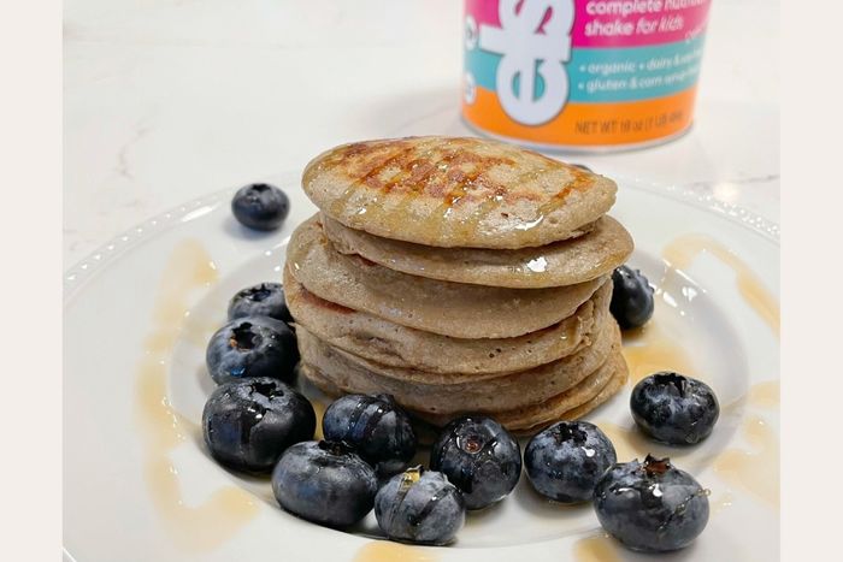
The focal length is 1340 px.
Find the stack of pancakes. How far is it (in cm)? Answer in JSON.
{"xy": [458, 279], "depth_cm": 21.6}
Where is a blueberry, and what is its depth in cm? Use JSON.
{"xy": [255, 423], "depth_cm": 21.6}
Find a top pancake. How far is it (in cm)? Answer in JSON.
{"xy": [457, 191], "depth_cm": 22.2}
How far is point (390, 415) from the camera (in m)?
0.218
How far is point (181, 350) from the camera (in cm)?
24.5
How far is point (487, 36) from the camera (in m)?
0.316
